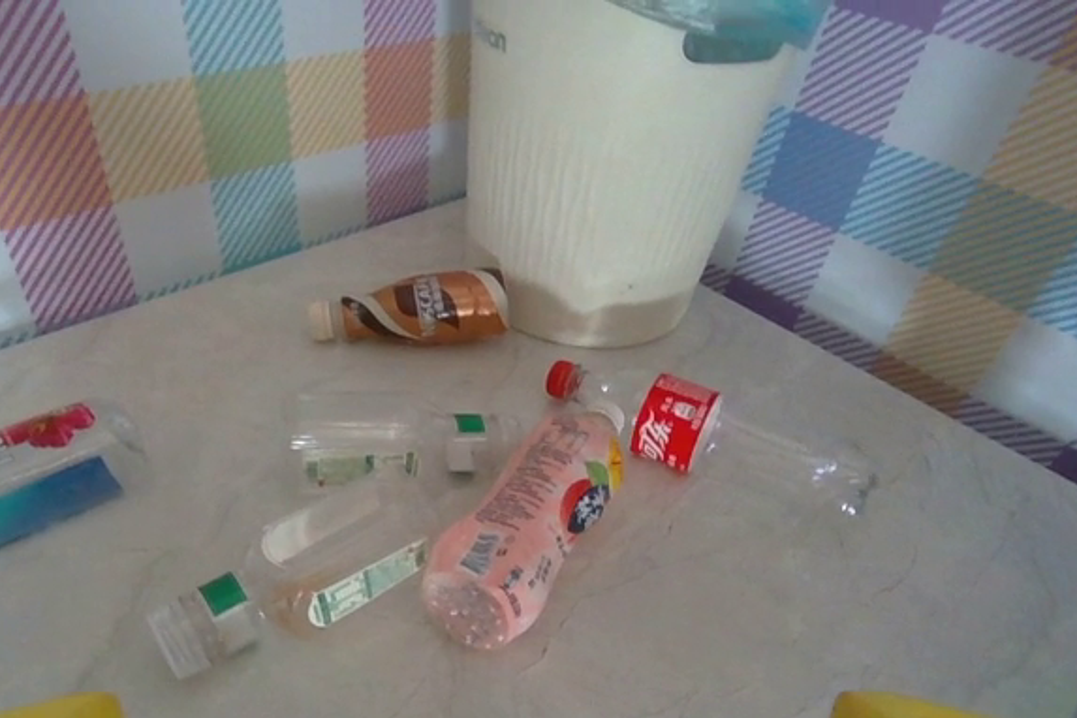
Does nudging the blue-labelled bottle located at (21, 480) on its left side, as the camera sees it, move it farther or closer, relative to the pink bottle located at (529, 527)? Closer
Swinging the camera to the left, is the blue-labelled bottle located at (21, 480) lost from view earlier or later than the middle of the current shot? Later
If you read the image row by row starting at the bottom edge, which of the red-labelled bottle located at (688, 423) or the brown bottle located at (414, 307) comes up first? The red-labelled bottle
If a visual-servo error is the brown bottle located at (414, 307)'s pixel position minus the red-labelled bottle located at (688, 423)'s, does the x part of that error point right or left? Left
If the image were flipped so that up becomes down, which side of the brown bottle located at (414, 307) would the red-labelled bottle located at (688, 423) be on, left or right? Right
